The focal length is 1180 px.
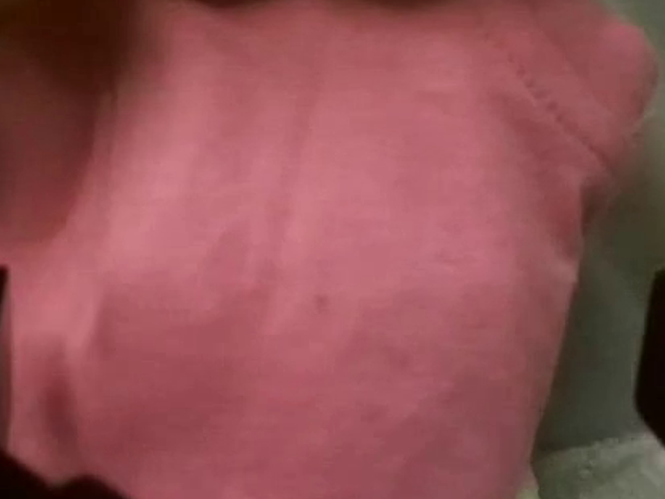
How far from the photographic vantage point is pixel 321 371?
162mm

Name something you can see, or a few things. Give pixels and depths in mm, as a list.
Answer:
- pink garment [295, 206]: 164 mm

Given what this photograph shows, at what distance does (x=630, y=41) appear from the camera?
0.181 metres

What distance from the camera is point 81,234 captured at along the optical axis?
0.168m

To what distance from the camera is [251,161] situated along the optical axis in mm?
164

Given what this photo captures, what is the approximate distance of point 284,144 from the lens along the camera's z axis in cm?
16.5

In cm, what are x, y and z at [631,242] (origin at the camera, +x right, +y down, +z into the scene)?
(6.0, -0.2, 26.0)

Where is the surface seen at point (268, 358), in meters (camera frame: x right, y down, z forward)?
(-0.009, 0.014, 0.161)

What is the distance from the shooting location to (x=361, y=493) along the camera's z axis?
16.3 cm

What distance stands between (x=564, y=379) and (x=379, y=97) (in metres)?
0.123

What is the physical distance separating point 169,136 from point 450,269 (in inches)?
1.68

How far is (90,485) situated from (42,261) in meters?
0.077

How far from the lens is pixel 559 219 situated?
0.580 ft

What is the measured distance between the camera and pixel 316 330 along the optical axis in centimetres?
16.2
